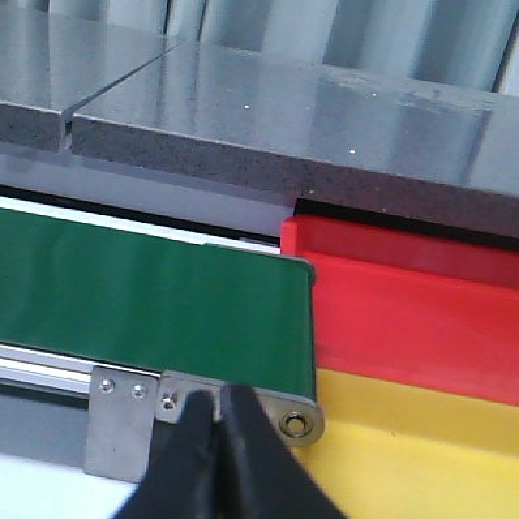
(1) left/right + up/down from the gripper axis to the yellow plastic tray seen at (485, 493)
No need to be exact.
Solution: right by 0.15 meters and down by 0.18 meters
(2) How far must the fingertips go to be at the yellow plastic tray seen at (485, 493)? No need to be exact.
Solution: 0.30 meters
